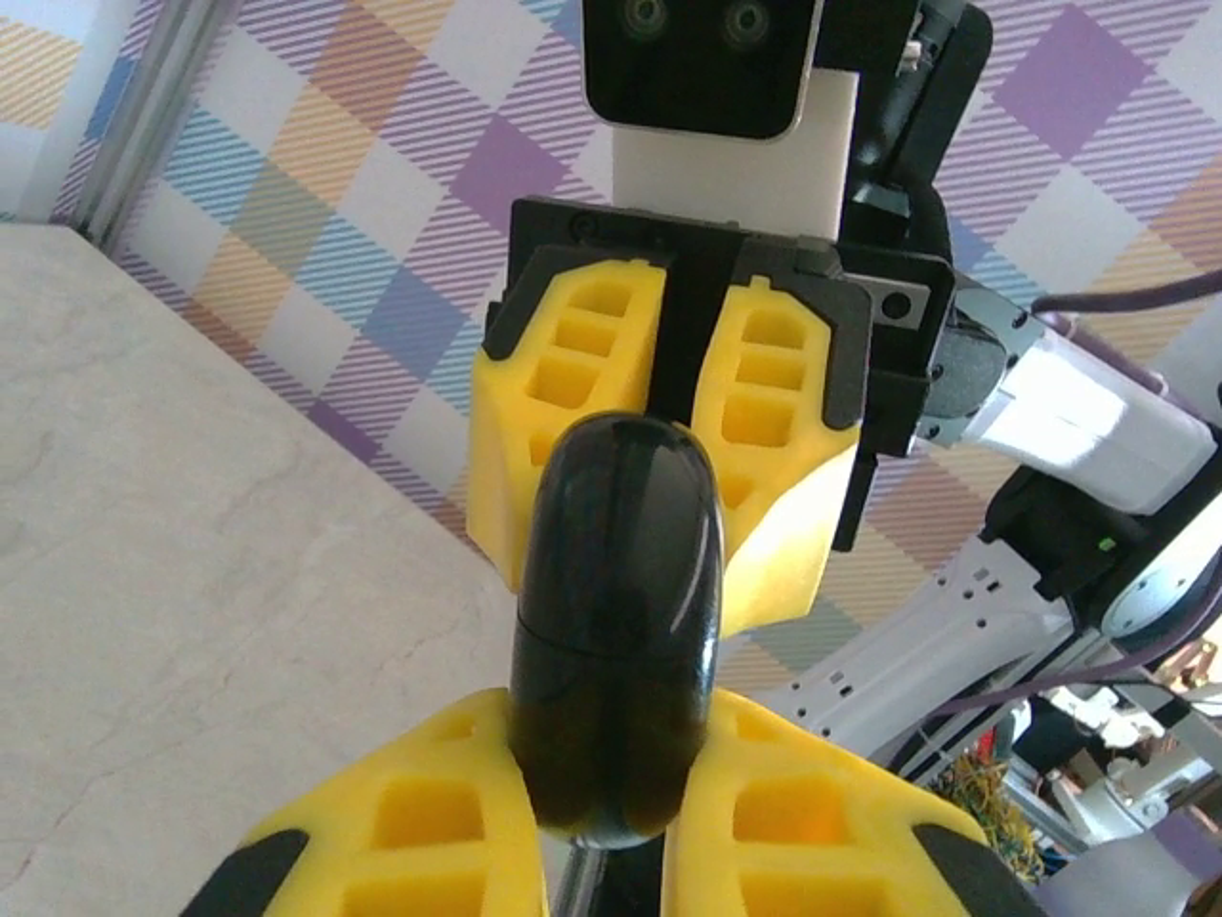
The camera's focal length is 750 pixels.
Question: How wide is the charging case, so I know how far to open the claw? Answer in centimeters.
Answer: 1.9 cm.

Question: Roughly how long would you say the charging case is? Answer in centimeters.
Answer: 4.3 cm.

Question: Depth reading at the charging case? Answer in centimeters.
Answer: 6.7 cm.

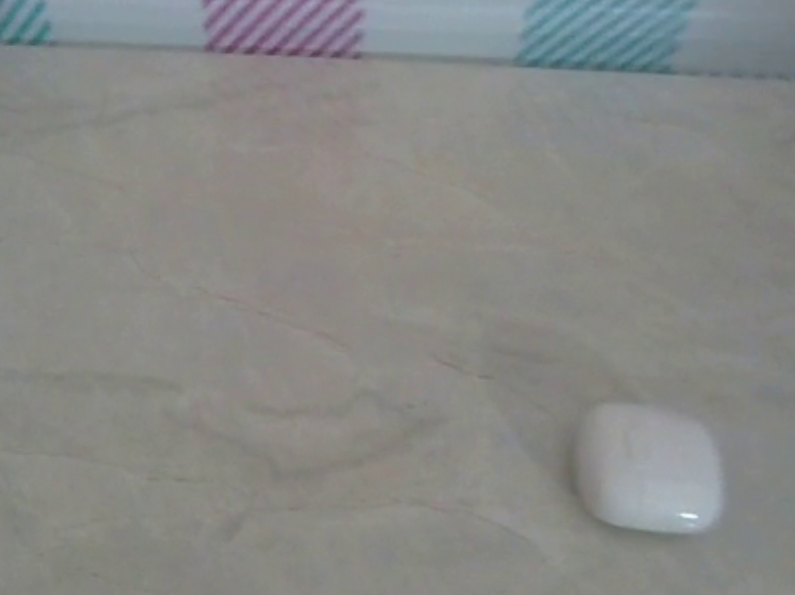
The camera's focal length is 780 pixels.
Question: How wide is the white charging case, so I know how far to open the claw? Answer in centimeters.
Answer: 4.7 cm.

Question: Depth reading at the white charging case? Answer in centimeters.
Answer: 25.1 cm.

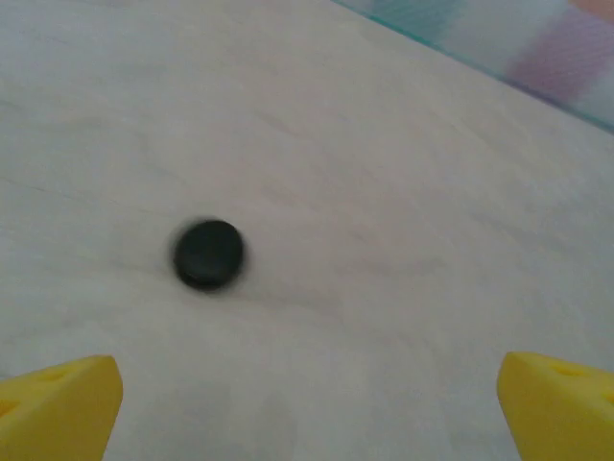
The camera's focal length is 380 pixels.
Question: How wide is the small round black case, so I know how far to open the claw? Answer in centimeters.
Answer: 4.7 cm.

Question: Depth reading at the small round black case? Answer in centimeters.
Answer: 24.0 cm.

